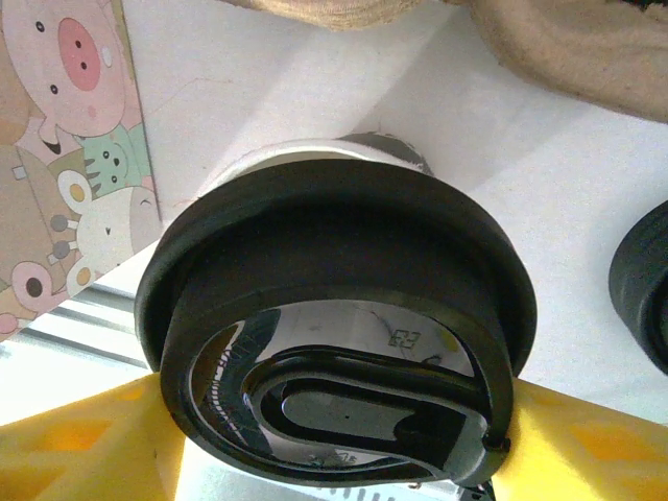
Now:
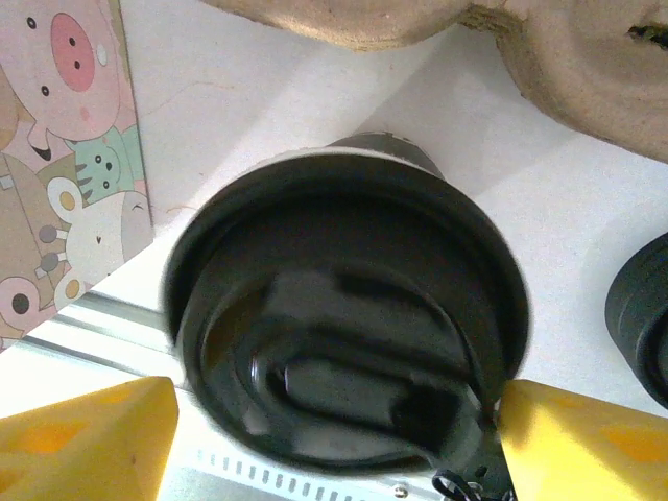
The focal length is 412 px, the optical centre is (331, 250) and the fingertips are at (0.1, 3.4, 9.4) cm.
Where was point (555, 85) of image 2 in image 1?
[515, 38]
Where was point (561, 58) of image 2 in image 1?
[517, 12]
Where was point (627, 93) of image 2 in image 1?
[587, 41]
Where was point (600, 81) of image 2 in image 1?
[559, 32]
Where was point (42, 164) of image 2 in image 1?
[52, 157]
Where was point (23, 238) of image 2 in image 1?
[36, 226]
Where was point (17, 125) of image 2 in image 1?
[28, 120]
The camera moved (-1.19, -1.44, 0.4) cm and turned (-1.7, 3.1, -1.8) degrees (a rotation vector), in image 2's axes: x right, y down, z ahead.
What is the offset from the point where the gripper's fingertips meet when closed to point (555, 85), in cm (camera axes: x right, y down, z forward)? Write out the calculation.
Match in image 1: (515, 38)
Lens distortion: small
With the camera's turn undone = (515, 38) rotated by (1.7, -3.1, 1.8) degrees = (498, 33)
Disparity in x = 498 - 555 = -57 px
Pixels from centre = 498 - 331 = 167 px
Depth = (focal length * move right - pixels from centre * move ahead) / disparity = (412 * (-1.19) - 167 * 0.4) / (-57) = (-490.28 - 66.8) / (-57) = -557.08 / (-57) = 9.8 cm
Right of the camera = (x - centre x) * depth / focal length = (555 - 331) * 9.8 / 412 = 5.3 cm
Down from the camera = (y - centre y) * depth / focal length = (85 - 250) * 9.8 / 412 = -3.9 cm
Offset = (right, down, depth) - fingertips = (5.3, -3.9, 9.8) - (0.1, 3.4, 9.4) = (5.2, -7.3, 0.4) cm
Between the fingers? no
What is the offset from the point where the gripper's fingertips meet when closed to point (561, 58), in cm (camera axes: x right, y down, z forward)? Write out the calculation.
Match in image 1: (517, 12)
Lens distortion: small
With the camera's turn undone = (517, 12) rotated by (1.7, -3.1, 1.8) degrees = (501, 7)
Disparity in x = 501 - 561 = -60 px
Pixels from centre = 501 - 331 = 170 px
Depth = (focal length * move right - pixels from centre * move ahead) / disparity = (412 * (-1.19) - 170 * 0.4) / (-60) = (-490.28 - 68) / (-60) = -558.28 / (-60) = 9.3 cm
Right of the camera = (x - centre x) * depth / focal length = (561 - 331) * 9.3 / 412 = 5.2 cm
Down from the camera = (y - centre y) * depth / focal length = (58 - 250) * 9.3 / 412 = -4.3 cm
Offset = (right, down, depth) - fingertips = (5.2, -4.3, 9.3) - (0.1, 3.4, 9.4) = (5.1, -7.7, -0.1) cm
Between the fingers? no
